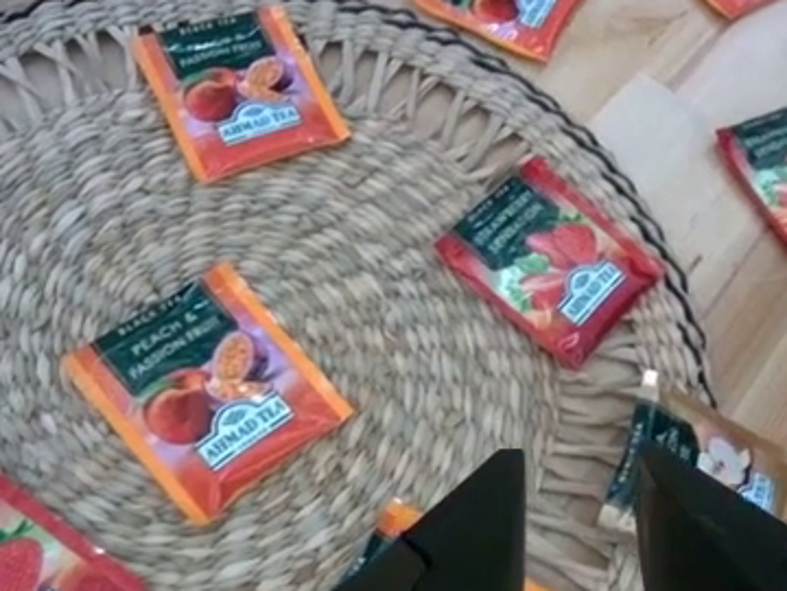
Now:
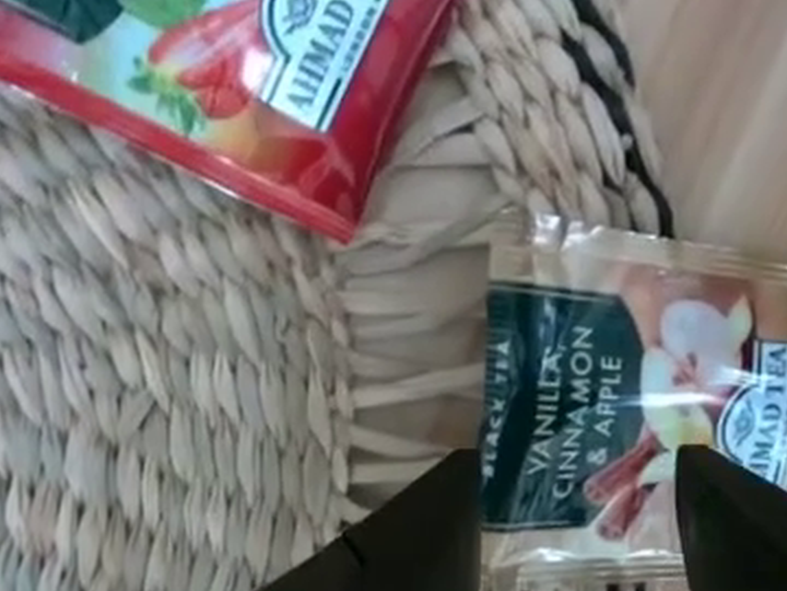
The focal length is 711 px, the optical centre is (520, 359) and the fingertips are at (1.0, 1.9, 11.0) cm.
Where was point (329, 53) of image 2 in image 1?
[588, 299]
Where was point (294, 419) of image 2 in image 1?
[525, 446]
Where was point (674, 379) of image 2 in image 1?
[712, 468]
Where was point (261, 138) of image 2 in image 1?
[552, 321]
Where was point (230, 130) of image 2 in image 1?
[540, 315]
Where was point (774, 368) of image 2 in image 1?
[760, 486]
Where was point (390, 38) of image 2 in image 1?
[611, 301]
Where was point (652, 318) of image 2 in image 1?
[705, 440]
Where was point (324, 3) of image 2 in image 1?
[590, 282]
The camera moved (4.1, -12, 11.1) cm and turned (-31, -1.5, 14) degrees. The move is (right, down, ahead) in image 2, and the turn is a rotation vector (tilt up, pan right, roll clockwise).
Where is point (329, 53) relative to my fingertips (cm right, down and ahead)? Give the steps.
Match in image 1: (588, 299)
Lens distortion: small
Without the rotation = (588, 299) rotated by (31, 1.5, -14) degrees = (549, -174)
Disparity in y = -174 - 53 = -227 px
Pixels from centre = -174 - 359 = -533 px
Depth = (focal length · move down - pixels from centre · move ahead) / disparity = (711 · (-12) - (-533) · 11.1) / (-227) = (-8532 - (-5916.3)) / (-227) = -2615.7 / (-227) = 11.5 cm
Right of the camera = (x - centre x) · depth / focal length = (329 - 520) · 11.5 / 711 = -3.1 cm
Down from the camera = (y - centre y) · depth / focal length = (53 - 359) · 11.5 / 711 = -4.9 cm
From the fingertips = (right, down, depth) - fingertips = (-3.1, -4.9, 11.5) - (1.0, 1.9, 11.0) = (-4.1, -6.8, 0.5) cm
Between the fingers? no
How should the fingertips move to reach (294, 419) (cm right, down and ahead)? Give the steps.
Match in image 1: (525, 446)
Lens distortion: small
Without the rotation = (525, 446) rotated by (31, 1.5, -14) degrees = (517, 39)
Disparity in y = 39 - 419 = -380 px
Pixels from centre = 39 - 359 = -320 px
Depth = (focal length · move down - pixels from centre · move ahead) / disparity = (711 · (-12) - (-320) · 11.1) / (-380) = (-8532 - (-3552)) / (-380) = -4980 / (-380) = 13.1 cm
Right of the camera = (x - centre x) · depth / focal length = (294 - 520) · 13.1 / 711 = -4.2 cm
Down from the camera = (y - centre y) · depth / focal length = (419 - 359) · 13.1 / 711 = 1.1 cm
From the fingertips = (right, down, depth) - fingertips = (-4.2, 1.1, 13.1) - (1.0, 1.9, 11.0) = (-5.2, -0.8, 2.1) cm
Between the fingers? no
